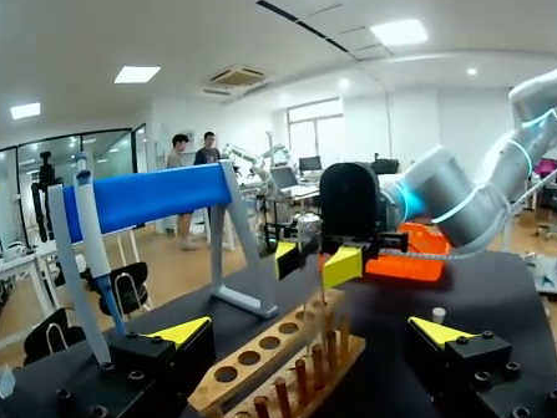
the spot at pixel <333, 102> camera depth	5.63 m
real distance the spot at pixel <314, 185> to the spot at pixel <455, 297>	2.32 m
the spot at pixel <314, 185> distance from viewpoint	2.68 m
